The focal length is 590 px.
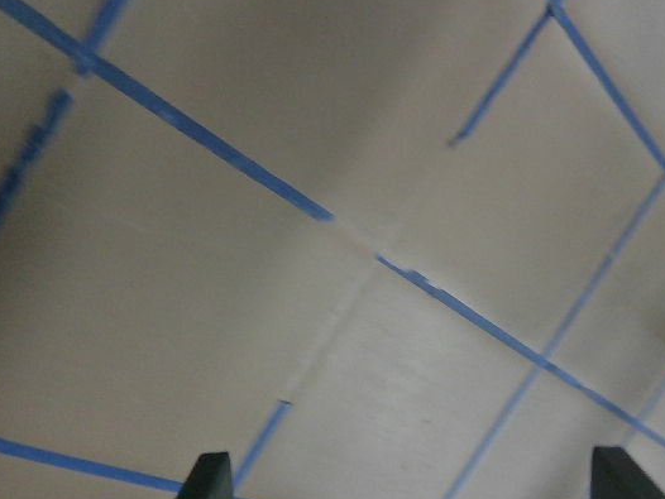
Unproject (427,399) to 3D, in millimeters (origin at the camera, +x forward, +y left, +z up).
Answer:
(537, -88, -139)

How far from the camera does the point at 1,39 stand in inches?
12.25

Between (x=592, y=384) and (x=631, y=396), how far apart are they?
81mm

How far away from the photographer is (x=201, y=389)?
0.436m

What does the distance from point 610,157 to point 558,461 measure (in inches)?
14.08

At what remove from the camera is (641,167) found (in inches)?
21.61

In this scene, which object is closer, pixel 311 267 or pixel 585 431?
pixel 311 267

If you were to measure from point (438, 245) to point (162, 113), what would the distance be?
0.782 feet

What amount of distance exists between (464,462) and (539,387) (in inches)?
4.35

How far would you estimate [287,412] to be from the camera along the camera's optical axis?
476mm

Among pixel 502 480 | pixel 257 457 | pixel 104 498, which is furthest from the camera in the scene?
pixel 502 480

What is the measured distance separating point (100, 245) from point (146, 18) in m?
0.138

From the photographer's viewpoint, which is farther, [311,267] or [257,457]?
[257,457]

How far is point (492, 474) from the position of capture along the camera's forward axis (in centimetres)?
62.1

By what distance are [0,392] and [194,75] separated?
232 millimetres

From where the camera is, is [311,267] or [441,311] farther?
[441,311]

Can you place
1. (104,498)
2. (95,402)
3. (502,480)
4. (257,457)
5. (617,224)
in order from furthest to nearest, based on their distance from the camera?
(502,480)
(617,224)
(257,457)
(104,498)
(95,402)

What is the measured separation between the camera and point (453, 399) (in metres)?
0.552

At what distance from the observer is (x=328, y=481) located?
52.1 centimetres

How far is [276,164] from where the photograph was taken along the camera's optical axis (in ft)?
1.302

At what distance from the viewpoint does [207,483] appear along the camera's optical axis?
0.129 meters

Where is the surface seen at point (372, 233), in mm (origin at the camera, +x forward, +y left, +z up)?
(448, -31, 13)

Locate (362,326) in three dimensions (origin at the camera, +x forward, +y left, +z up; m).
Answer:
(0.476, -0.024, -0.063)
